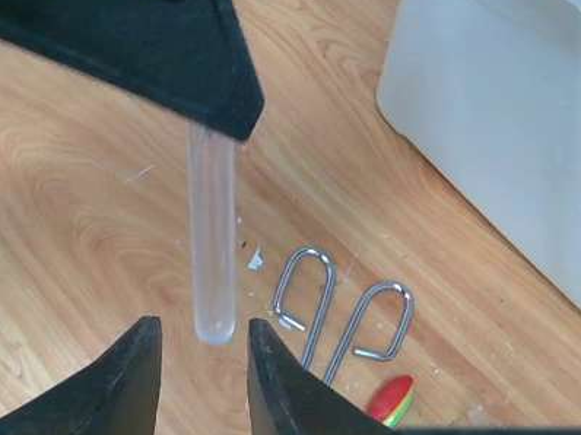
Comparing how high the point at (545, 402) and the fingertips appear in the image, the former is lower.
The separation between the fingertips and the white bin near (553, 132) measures 200 mm.
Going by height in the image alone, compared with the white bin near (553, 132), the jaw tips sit lower.
